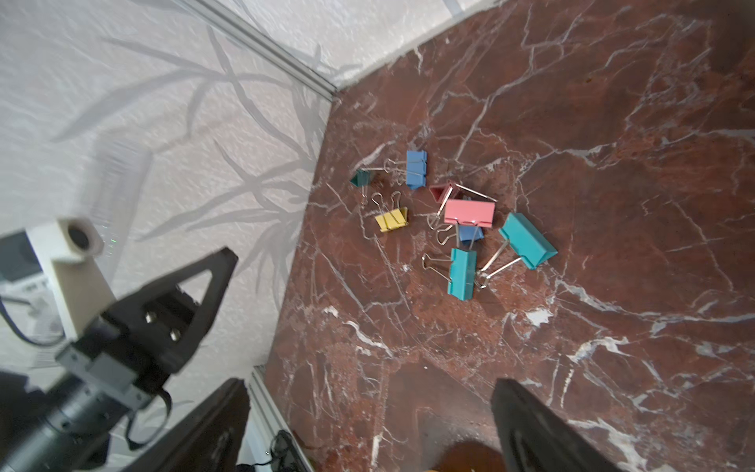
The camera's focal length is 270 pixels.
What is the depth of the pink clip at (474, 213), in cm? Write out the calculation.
True size ≈ 5.1 cm
Endpoints: (445, 211), (493, 215)
Size in the image = sqrt((493 - 445)^2 + (215 - 211)^2) = 48 px
Depth = focal length * true size / size in the image = 270 * 5.1 / 48 = 28.7 cm
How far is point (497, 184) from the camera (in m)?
0.306
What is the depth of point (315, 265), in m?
0.577
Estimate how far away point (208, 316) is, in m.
0.214
